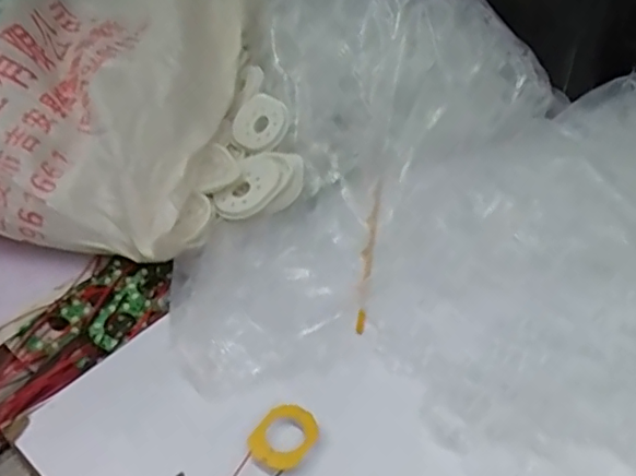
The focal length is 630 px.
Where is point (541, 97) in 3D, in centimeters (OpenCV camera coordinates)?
(19.8, -12.4, 55.7)

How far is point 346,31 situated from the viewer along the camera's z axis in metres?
0.505

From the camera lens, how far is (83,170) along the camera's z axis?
0.464 m

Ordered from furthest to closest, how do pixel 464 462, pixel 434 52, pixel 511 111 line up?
pixel 511 111 > pixel 434 52 > pixel 464 462

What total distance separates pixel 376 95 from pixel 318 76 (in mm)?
52

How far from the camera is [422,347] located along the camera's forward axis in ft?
1.287

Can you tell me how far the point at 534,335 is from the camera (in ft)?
1.288

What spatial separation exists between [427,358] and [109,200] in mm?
254

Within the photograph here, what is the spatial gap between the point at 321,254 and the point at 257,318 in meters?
0.077

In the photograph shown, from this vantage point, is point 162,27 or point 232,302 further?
point 162,27

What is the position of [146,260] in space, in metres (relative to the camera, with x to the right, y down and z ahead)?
(-0.124, 0.016, 0.455)

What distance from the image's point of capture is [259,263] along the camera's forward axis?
44.3 cm

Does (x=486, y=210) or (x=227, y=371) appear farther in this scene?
(x=486, y=210)

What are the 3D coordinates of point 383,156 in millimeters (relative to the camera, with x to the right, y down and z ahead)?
(51, -64, 495)

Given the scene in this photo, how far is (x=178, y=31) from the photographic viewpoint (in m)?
0.527

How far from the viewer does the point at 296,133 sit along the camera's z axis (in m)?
0.499

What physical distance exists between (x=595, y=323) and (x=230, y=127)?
320 mm

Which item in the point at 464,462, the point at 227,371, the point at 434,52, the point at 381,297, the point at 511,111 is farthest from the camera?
the point at 511,111

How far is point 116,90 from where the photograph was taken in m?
0.502

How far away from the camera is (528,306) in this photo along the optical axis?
40.6 centimetres

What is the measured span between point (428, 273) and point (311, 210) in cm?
10.6

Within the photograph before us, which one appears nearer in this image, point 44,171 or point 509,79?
point 44,171

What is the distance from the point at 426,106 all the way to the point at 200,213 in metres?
0.184
